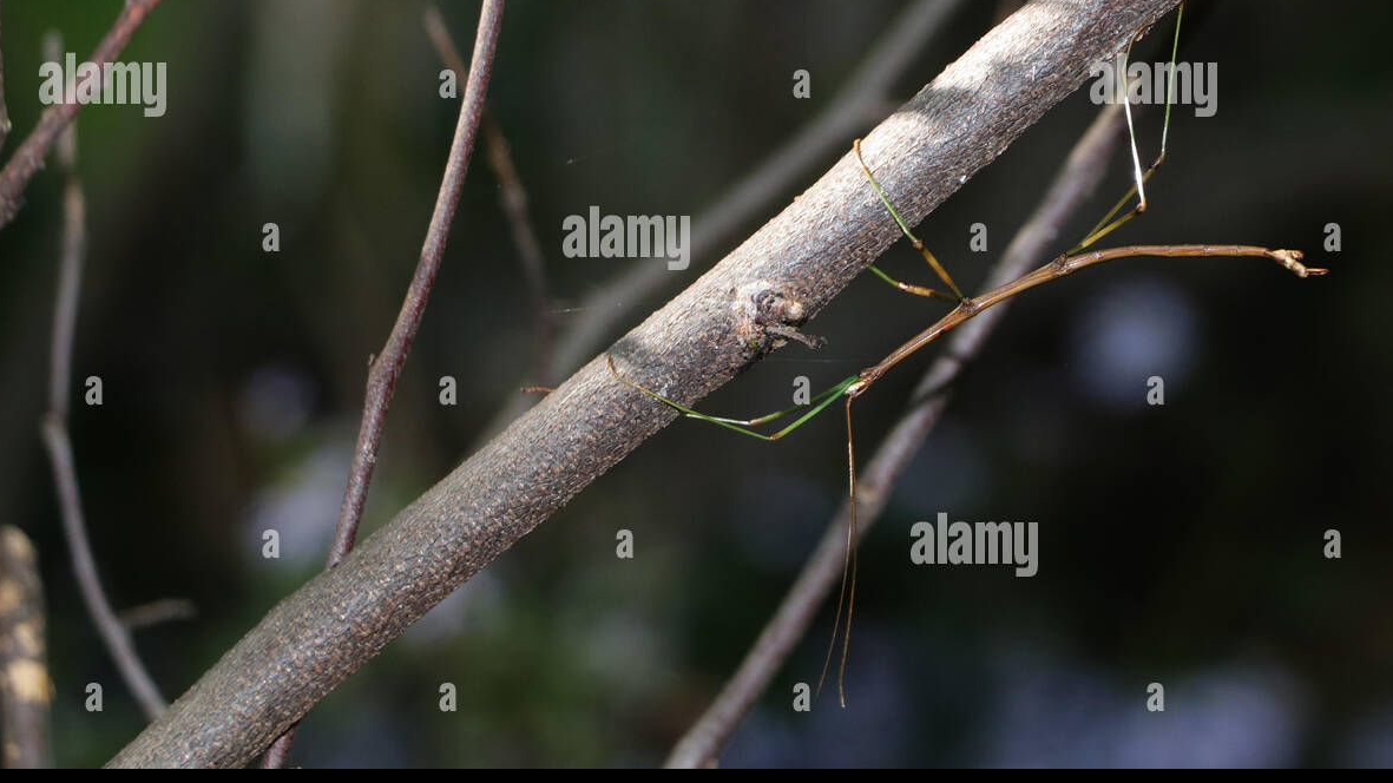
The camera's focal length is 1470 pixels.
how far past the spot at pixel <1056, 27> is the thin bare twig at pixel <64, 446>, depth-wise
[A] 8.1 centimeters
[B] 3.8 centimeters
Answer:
A
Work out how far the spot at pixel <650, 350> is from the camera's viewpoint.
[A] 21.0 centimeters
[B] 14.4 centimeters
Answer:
A
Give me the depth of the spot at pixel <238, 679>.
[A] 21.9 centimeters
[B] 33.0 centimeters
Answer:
A
